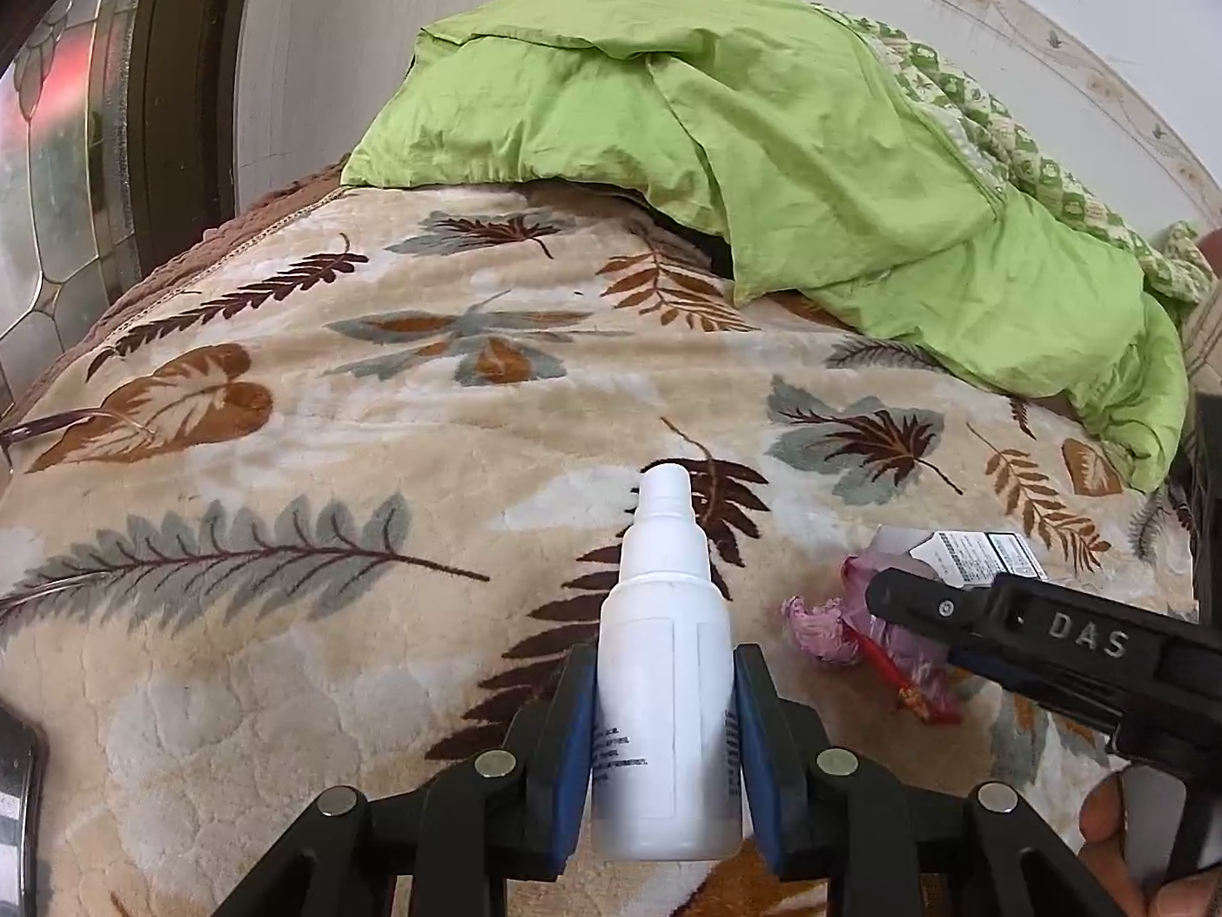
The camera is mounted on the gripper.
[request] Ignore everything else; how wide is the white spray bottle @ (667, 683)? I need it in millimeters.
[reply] I'd put it at 28 millimeters.
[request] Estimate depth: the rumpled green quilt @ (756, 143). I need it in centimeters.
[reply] 35.6 centimeters, roughly.
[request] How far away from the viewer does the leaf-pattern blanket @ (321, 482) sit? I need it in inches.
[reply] It's about 7.5 inches away.
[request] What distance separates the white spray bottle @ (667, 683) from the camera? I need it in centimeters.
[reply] The white spray bottle @ (667, 683) sits about 9.9 centimeters away.
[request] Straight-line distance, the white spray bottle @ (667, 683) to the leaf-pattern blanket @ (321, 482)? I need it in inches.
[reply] Close to 7.0 inches.
